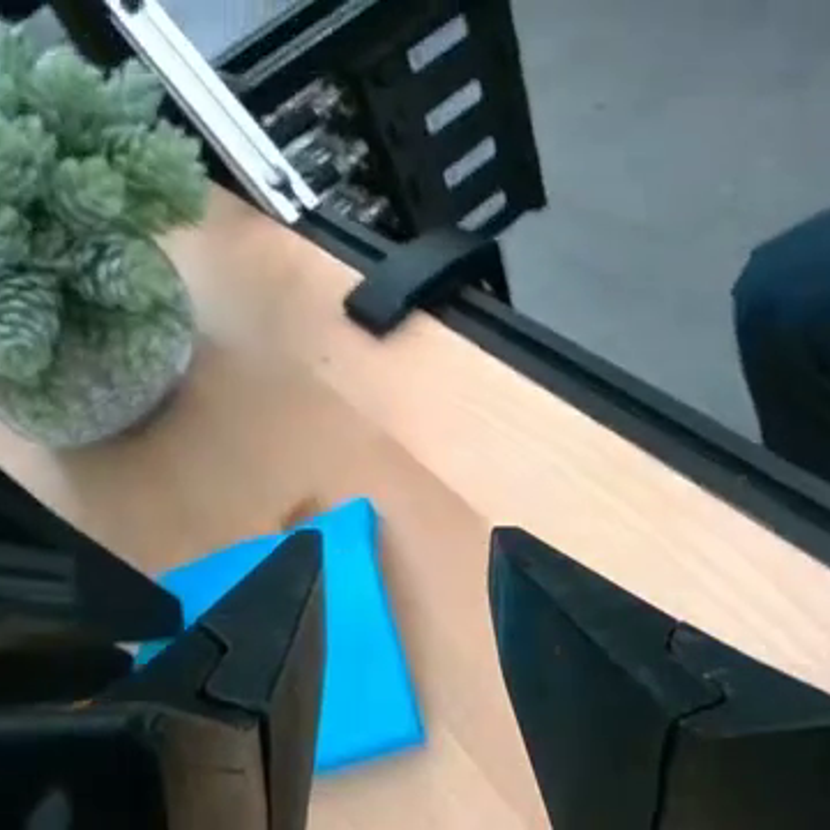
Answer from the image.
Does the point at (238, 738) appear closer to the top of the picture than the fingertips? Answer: nope
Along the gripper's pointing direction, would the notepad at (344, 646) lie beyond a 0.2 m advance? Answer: nope
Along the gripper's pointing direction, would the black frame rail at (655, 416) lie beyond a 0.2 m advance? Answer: nope
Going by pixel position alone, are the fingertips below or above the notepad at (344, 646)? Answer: above
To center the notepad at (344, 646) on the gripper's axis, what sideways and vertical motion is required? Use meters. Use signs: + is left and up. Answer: 0.009, -0.069
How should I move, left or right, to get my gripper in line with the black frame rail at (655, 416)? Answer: right
